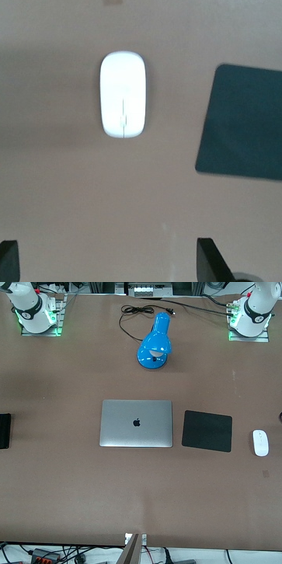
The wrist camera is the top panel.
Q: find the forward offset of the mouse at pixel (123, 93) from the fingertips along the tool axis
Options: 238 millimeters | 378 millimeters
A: 238 millimeters
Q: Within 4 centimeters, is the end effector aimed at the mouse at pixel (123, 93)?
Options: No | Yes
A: No
